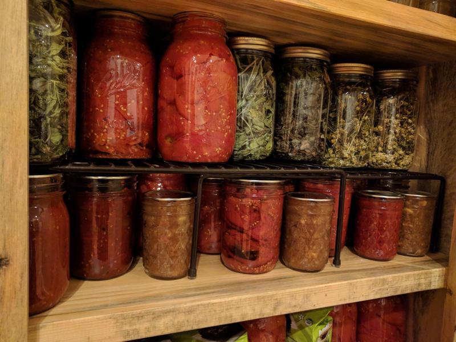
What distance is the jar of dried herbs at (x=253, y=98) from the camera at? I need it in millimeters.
739 millimeters
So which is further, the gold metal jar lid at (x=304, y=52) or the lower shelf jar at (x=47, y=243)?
the gold metal jar lid
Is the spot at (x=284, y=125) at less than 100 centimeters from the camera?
yes
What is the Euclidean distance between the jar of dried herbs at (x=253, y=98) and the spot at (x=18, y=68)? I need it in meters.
0.357 meters
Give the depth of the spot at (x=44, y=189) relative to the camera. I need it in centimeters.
55.1 centimeters
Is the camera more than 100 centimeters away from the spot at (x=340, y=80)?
no
